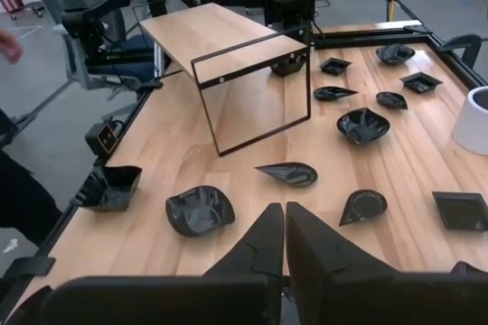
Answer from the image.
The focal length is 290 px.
**fingertips—the black mini plate seen at (463, 208) distance? Tell me briefly.**
Close to 38.0 centimeters.

**Tell me whether the glossy black plate seen at (200, 208) is left or right of the end effector. Tell me briefly.**
Left, that's it.

**What's the approach distance from the fingertips to the glossy black plate seen at (200, 208)? Tell me briefly.**
The glossy black plate seen at (200, 208) is 26.1 centimeters ahead.

